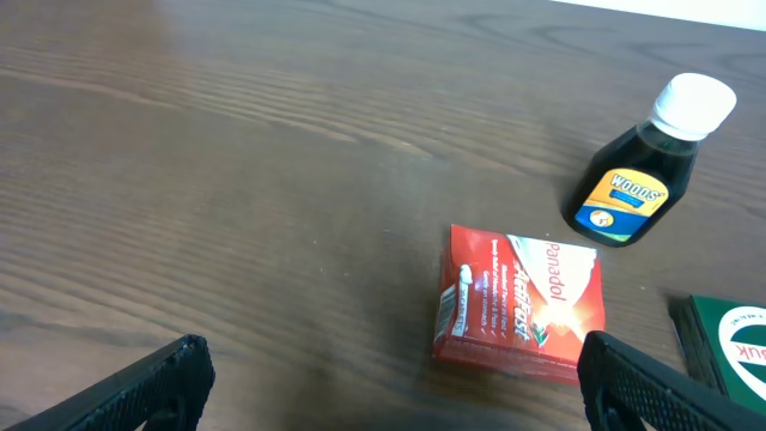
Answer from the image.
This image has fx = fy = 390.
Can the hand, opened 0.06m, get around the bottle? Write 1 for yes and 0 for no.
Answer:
1
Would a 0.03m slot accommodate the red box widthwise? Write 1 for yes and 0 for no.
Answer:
0
